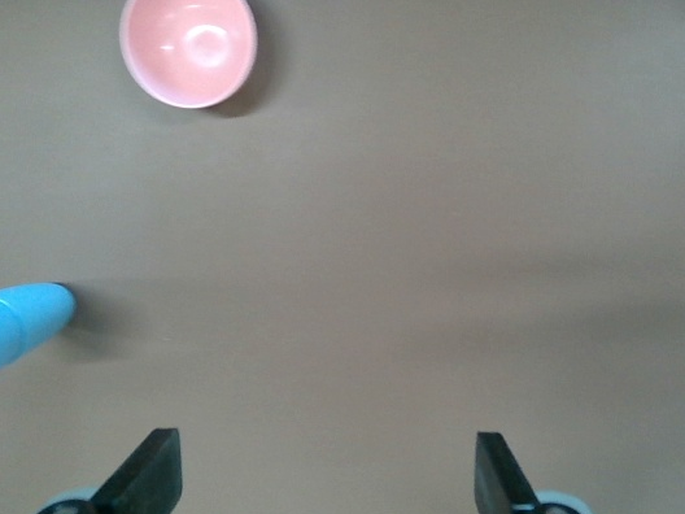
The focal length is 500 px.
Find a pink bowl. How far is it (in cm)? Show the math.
Location: (188, 26)
Edge pixels: (120, 36), (256, 36)
Apparent size = 256 - 120 = 136 px
Real size ~ 14.0 cm
Depth = focal length * real size / apparent size = 500 * 14.0 / 136 = 51.5 cm
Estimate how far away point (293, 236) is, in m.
0.594
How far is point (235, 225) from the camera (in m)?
0.594
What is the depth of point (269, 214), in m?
0.590
